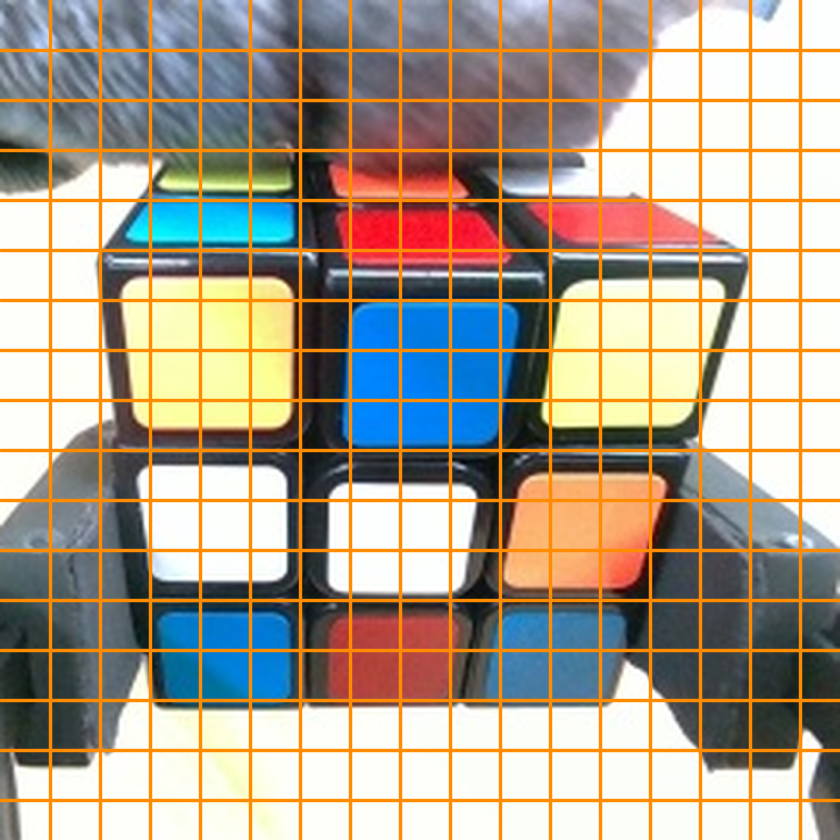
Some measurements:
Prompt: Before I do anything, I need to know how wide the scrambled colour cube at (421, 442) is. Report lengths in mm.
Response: 56

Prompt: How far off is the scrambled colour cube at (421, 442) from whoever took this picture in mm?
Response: 73

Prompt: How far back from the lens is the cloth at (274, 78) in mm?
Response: 93

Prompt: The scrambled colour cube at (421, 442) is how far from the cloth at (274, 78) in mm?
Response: 51

